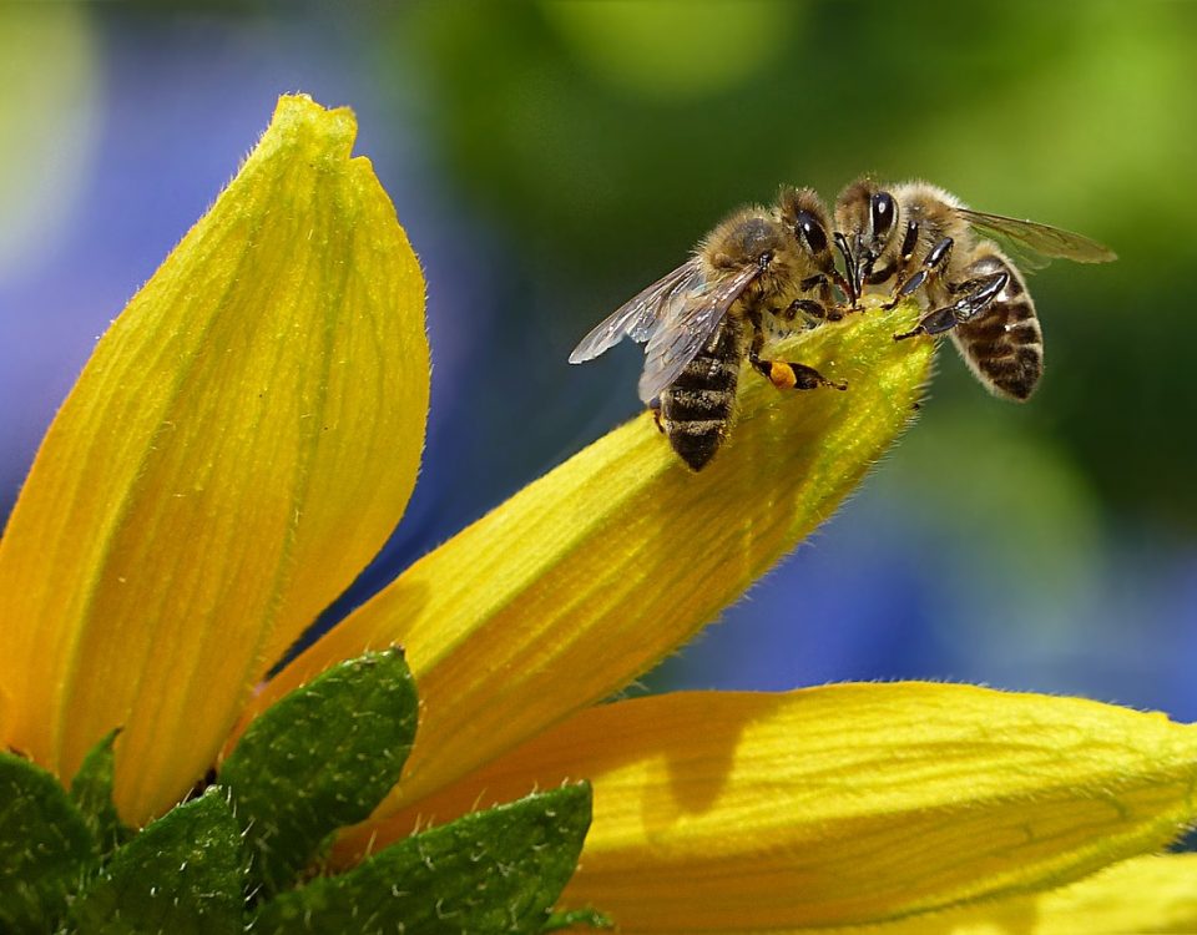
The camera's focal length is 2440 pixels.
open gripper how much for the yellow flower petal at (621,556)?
0.9 cm
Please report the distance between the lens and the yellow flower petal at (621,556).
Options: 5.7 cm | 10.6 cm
10.6 cm
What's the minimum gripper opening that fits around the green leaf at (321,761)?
0.6 cm
